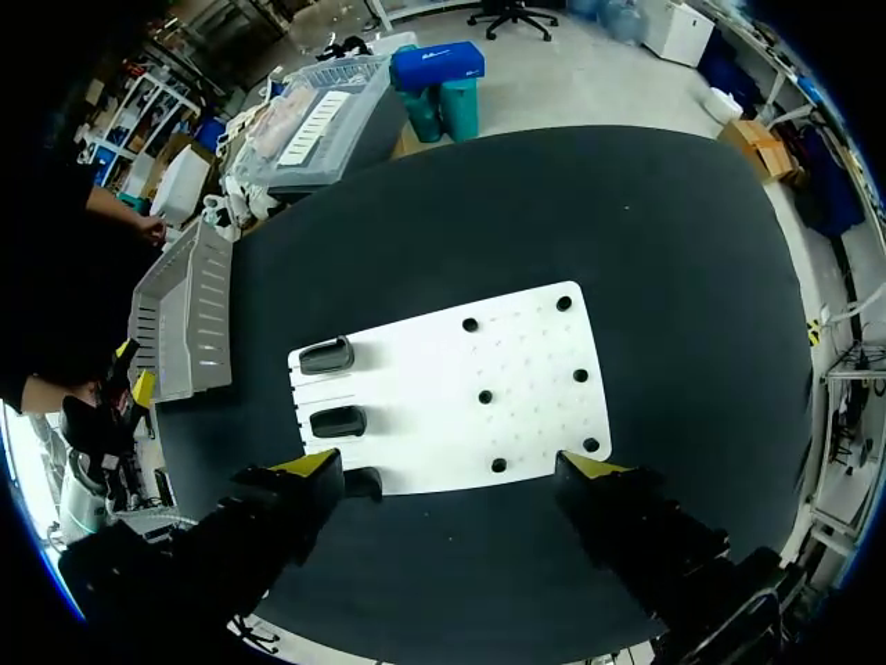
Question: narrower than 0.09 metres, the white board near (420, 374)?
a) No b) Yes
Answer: a

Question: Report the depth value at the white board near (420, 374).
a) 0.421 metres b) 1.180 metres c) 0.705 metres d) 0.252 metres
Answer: d

